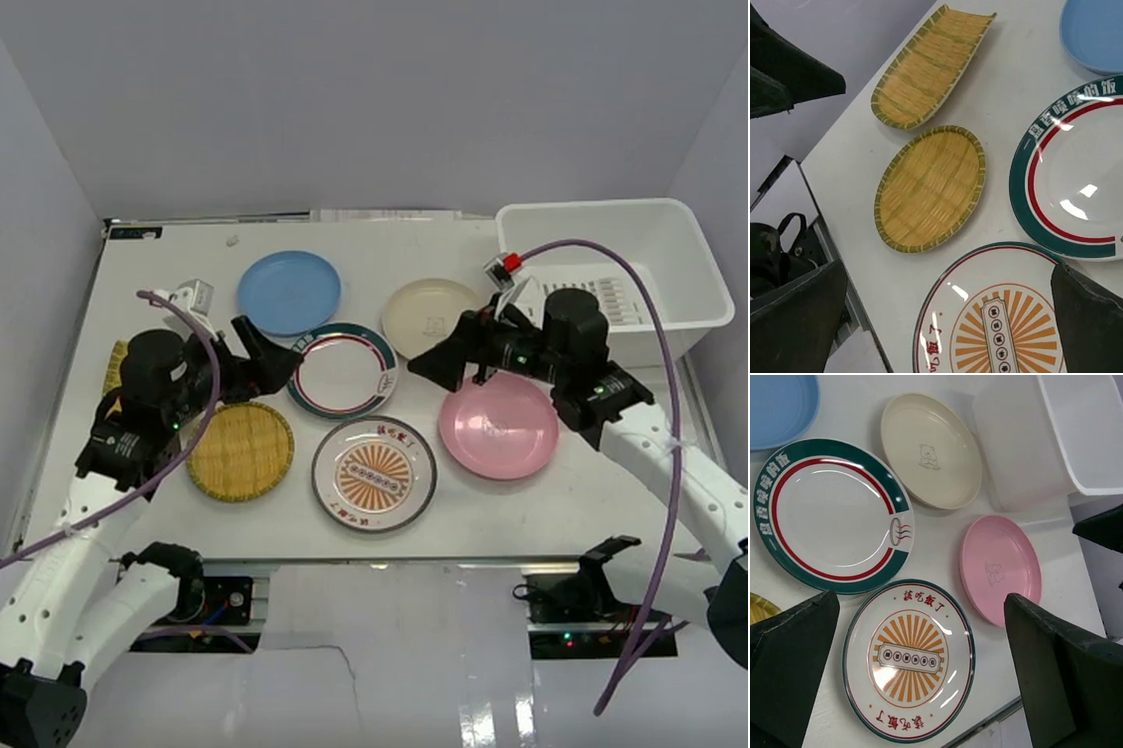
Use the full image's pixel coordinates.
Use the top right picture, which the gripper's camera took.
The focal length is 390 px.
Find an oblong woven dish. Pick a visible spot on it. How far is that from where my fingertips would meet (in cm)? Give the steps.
Where the fingertips would meet: pixel (947, 271), depth ≈ 14.9 cm
Oblong woven dish: pixel (929, 63), depth ≈ 61.0 cm
Ahead = object depth − fingertip depth = 61.0 − 14.9 = 46.1 cm
Right of the fingertips ≈ -4.8 cm
Down from the fingertips ≈ -27.5 cm
Straight-line distance = √(ahead² + right² + down²) = √(46.1² + (-4.8)² + (-27.5)²) = 53.9 cm
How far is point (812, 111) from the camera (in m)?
0.752
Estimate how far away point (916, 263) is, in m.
0.486
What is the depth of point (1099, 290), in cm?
11.2
